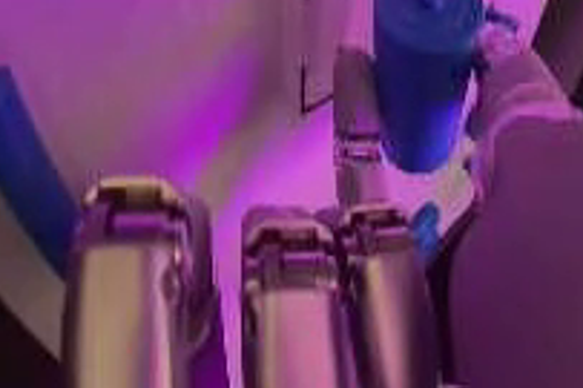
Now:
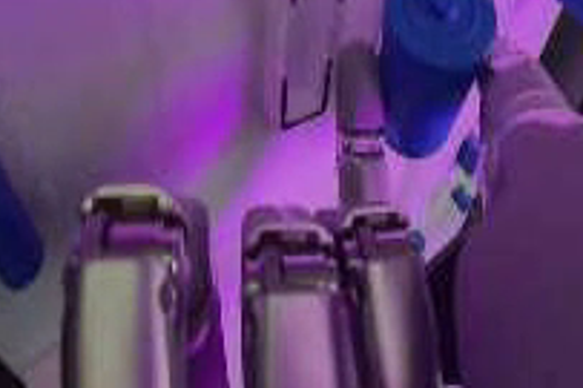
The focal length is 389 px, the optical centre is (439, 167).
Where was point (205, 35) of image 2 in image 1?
[227, 36]
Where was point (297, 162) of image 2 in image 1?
[315, 143]
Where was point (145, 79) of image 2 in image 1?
[176, 80]
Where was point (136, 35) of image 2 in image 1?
[167, 43]
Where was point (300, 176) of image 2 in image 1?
[318, 156]
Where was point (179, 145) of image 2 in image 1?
[209, 137]
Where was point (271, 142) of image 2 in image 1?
[291, 127]
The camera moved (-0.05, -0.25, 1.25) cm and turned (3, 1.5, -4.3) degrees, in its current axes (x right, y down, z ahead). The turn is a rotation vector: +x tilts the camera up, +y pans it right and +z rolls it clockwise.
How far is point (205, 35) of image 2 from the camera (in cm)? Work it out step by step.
In image 1: (227, 36)
Lens distortion: too large to triangulate
Depth by eye ≈ 9.3 cm
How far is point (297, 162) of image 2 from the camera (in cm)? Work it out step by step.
In image 1: (315, 143)
Lens distortion: small
With the camera's turn undone = (315, 143) rotated by (-3, -1.5, 4.3) degrees = (305, 154)
Disparity in x = 305 - 297 = 8 px, too small to triangulate
Depth by eye ≈ 15.5 cm
